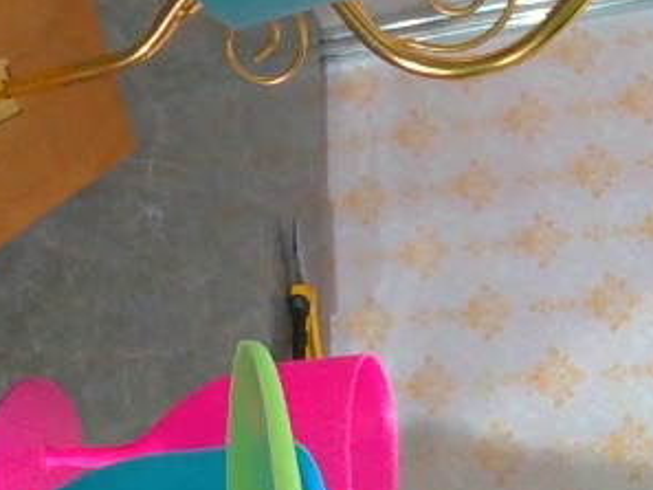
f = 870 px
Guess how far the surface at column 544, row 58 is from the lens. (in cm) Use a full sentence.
The surface at column 544, row 58 has a depth from the camera of 96.3 cm.

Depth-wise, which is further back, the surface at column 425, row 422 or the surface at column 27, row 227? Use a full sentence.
Of the surface at column 425, row 422 and the surface at column 27, row 227, the one farther from the camera is the surface at column 425, row 422.

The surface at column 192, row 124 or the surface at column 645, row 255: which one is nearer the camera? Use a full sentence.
Of the surface at column 645, row 255 and the surface at column 192, row 124, the one nearer the lens is the surface at column 192, row 124.

